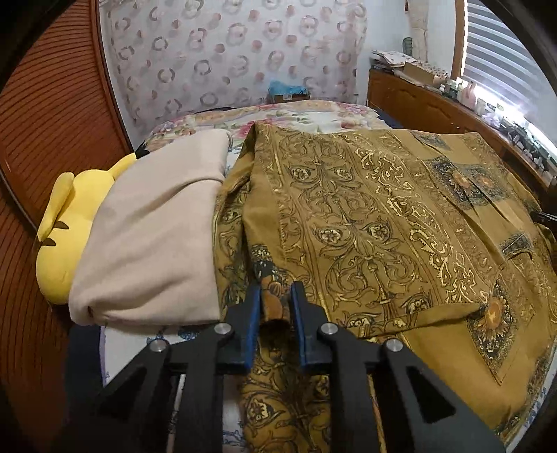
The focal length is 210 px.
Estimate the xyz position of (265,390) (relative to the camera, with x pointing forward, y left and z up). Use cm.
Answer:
(9.6, 0.6, -8.9)

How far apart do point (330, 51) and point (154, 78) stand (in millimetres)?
1574

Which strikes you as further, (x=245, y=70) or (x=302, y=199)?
(x=245, y=70)

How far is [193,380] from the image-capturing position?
0.049 m

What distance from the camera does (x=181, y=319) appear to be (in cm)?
11.4

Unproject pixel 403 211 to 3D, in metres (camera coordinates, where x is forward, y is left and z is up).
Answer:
(0.168, -0.115, 0.018)

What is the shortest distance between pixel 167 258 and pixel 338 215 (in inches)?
5.09

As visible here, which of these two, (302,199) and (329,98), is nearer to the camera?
(302,199)

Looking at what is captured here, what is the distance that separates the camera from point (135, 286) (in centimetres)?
11.3

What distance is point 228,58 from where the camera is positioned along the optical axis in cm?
131.2

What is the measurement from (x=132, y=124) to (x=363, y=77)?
7.596 ft

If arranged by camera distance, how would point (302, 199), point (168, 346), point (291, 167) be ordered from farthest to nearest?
1. point (291, 167)
2. point (302, 199)
3. point (168, 346)

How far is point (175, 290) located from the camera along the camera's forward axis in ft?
0.383

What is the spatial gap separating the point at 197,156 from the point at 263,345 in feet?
0.567

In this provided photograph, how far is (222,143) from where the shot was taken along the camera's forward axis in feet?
0.715

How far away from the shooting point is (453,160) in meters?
0.233

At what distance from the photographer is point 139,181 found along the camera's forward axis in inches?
6.90

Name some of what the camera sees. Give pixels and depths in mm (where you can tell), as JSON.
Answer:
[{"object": "mustard-gold patterned cotton garment", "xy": [376, 223], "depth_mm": 161}, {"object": "yellow plush toy", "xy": [70, 223]}, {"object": "folded beige cloth", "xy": [153, 244], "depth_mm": 131}]
